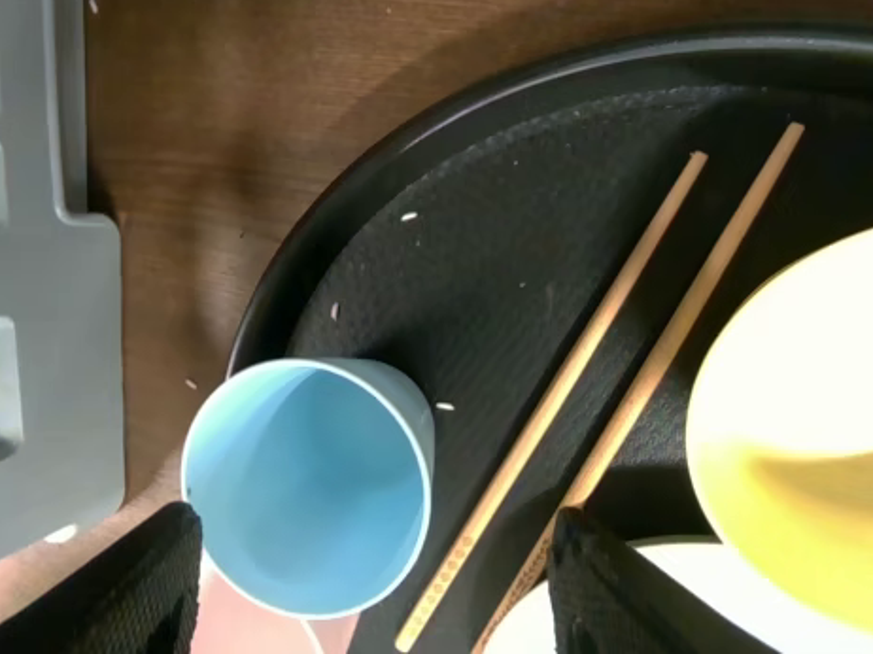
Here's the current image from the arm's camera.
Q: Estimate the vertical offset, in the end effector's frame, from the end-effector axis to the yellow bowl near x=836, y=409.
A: The up/down move of the end effector in its own frame that lines it up with the yellow bowl near x=836, y=409 is 3.9 centimeters down.
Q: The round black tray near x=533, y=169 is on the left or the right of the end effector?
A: The answer is right.
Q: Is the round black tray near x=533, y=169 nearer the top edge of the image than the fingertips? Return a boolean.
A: True.
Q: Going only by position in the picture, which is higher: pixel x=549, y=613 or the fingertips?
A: In the picture, the fingertips appear higher than pixel x=549, y=613.
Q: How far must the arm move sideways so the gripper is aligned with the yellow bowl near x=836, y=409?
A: Best guess: 15.0 centimeters right.
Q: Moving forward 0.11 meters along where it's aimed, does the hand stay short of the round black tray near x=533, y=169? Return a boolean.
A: true
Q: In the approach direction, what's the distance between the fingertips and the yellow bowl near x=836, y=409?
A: 9.5 centimeters in the pointing direction.
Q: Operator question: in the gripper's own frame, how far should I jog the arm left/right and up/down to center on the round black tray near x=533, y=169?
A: Move the gripper 5.7 centimeters right and 2.7 centimeters up.
